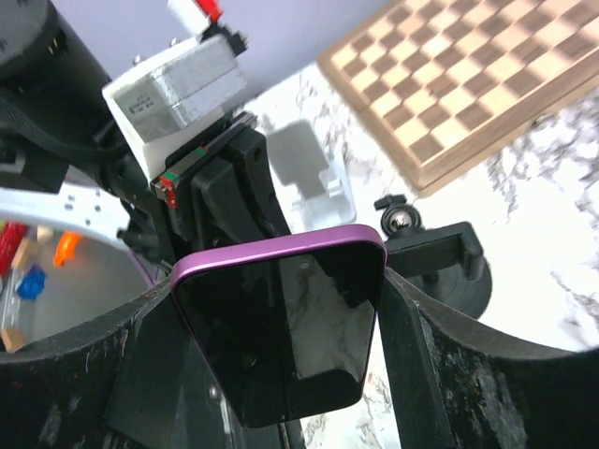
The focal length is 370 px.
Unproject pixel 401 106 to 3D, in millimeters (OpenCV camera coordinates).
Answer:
(124, -150, 458)

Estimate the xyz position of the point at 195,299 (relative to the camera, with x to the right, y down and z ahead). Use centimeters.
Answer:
(-3.3, 2.3, 11.5)

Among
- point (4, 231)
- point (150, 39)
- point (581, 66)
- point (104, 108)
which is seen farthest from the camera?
point (4, 231)

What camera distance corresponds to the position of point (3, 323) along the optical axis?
27.50 inches

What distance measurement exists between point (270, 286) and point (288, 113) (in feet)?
1.639

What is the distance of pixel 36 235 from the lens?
2.467 ft

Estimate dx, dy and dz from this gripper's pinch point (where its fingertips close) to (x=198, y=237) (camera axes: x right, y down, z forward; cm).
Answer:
(-5.3, -1.4, 6.1)

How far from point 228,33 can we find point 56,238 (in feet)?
2.457

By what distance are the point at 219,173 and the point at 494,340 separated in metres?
0.149

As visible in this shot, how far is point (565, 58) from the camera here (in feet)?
1.275

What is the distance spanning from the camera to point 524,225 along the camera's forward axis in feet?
1.219

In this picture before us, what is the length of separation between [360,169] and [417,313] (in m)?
0.402

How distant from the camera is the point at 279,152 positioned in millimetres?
415

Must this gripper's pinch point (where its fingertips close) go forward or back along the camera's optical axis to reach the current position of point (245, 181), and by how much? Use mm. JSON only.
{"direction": "forward", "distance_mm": 61}

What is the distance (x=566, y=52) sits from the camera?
39.0 cm

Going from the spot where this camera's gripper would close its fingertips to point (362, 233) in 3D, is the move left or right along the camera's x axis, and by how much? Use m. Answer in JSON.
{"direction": "right", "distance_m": 0.025}

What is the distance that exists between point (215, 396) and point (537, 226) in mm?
413

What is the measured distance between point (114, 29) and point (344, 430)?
1.956ft

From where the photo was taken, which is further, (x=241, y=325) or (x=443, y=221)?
(x=443, y=221)

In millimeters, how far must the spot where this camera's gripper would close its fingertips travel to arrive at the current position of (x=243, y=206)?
72

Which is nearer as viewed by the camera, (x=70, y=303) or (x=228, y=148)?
(x=228, y=148)

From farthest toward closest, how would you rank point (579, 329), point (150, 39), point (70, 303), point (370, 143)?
point (70, 303), point (150, 39), point (370, 143), point (579, 329)

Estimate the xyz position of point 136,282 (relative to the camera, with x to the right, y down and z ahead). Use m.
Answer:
(-0.267, 0.089, 0.588)

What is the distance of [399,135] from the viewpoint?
1.457ft

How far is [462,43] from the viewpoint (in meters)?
0.451

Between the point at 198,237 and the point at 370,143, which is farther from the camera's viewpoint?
the point at 370,143

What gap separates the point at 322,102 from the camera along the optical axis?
1.816ft
